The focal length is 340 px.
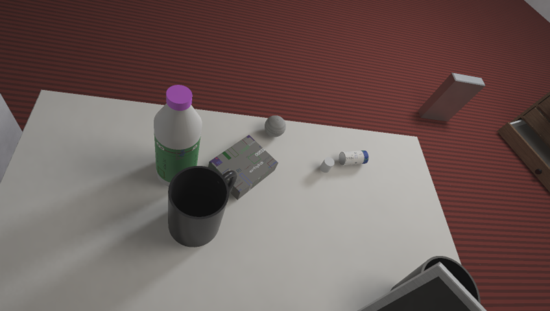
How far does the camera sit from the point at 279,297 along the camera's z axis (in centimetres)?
48.8

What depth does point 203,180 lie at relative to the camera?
0.479 m

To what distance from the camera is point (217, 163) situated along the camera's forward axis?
55.0 cm

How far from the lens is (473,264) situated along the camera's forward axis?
4.375 ft

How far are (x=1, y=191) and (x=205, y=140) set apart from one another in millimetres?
297

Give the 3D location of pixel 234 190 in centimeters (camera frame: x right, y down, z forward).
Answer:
(-6.4, 5.6, 54.2)

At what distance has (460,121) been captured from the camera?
1809mm

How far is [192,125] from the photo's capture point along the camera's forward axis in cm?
43.9

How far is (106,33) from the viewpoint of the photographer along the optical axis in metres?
1.514

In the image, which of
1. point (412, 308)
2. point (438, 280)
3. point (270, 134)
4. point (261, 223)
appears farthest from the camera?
point (270, 134)

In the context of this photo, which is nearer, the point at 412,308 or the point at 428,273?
the point at 428,273

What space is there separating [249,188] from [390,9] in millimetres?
2163

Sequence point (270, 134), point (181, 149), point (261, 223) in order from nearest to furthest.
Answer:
point (181, 149) → point (261, 223) → point (270, 134)

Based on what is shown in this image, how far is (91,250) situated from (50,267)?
48mm

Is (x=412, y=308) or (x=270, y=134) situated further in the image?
(x=270, y=134)

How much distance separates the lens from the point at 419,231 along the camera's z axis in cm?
61.0

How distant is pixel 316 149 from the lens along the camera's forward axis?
0.655m

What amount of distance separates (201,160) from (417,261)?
402 millimetres

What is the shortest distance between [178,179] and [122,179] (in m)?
0.133

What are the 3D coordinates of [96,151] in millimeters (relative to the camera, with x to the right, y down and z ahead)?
(-282, -7, 539)

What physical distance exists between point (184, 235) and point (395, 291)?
0.273 m

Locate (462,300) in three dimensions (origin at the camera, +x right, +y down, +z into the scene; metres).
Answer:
(0.187, 0.145, 0.341)

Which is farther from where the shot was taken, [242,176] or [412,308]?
[242,176]
